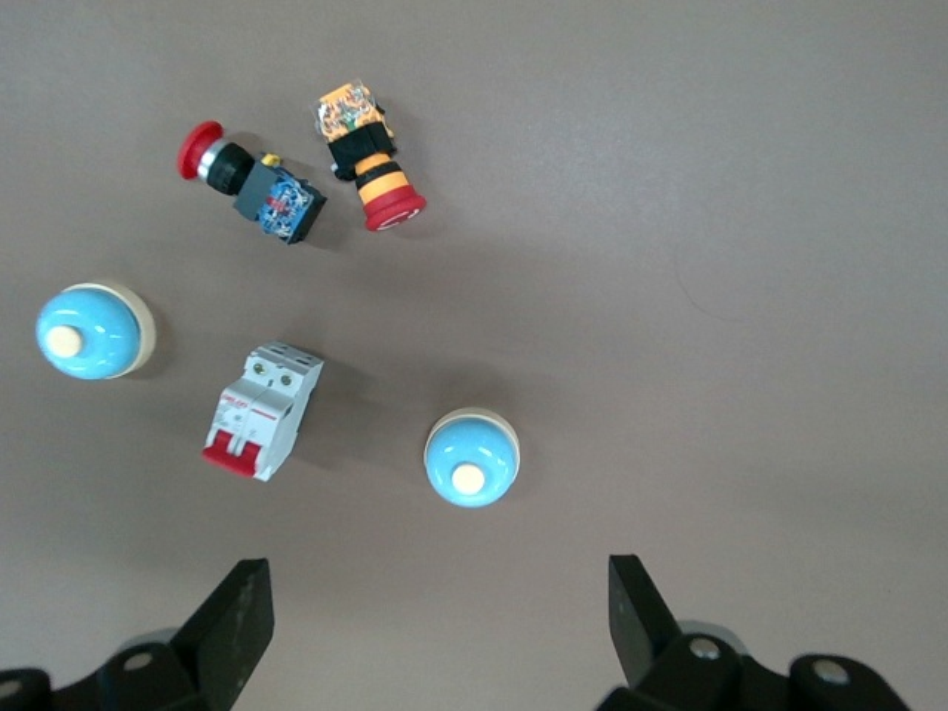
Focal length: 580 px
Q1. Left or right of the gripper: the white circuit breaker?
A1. left

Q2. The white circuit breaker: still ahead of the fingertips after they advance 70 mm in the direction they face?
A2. yes

